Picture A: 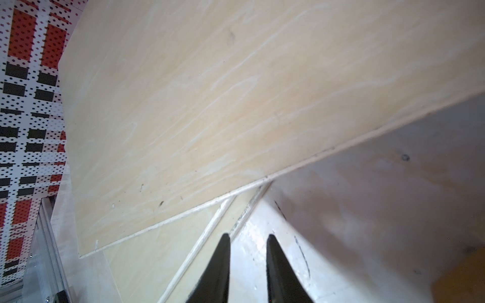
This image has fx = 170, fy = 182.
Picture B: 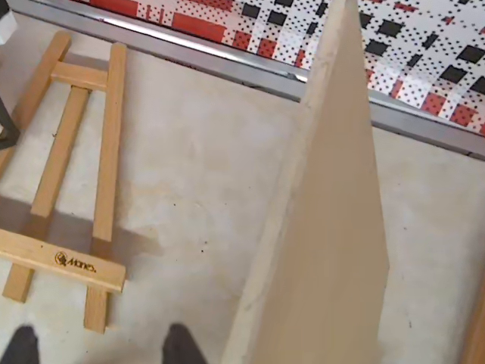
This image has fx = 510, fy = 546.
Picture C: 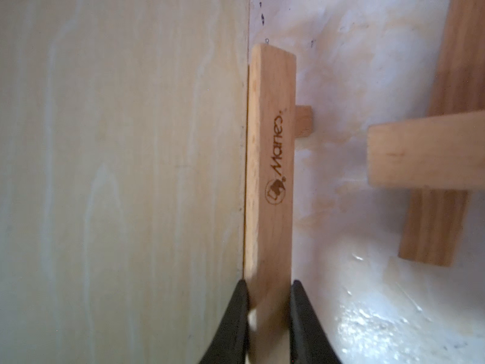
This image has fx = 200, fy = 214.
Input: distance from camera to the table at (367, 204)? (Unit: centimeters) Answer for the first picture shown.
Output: 9.1 cm.
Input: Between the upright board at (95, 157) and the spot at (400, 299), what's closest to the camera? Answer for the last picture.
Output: The upright board at (95, 157).
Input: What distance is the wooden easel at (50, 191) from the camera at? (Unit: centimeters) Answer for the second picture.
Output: 49.2 cm.
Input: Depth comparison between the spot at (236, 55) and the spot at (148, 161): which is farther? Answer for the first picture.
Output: The spot at (148, 161).
